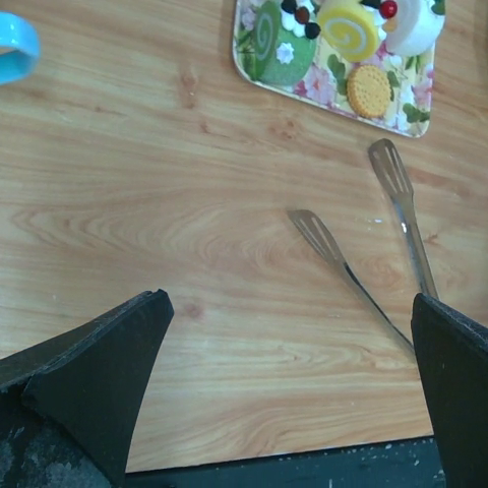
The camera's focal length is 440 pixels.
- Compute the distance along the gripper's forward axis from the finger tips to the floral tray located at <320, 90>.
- 10.8 in.
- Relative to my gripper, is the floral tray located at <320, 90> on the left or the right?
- Right.
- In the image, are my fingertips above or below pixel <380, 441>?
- Above.
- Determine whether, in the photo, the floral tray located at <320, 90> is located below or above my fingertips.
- Above.
